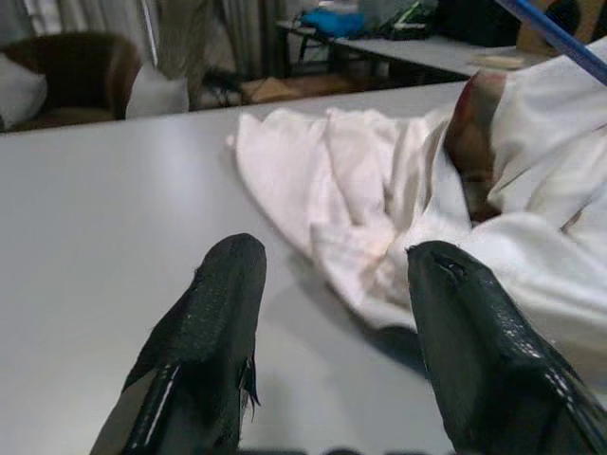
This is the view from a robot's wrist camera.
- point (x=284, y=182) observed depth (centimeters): 39.5
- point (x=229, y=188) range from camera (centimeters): 41.6
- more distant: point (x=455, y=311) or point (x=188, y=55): point (x=188, y=55)
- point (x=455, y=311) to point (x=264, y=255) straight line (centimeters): 5.0
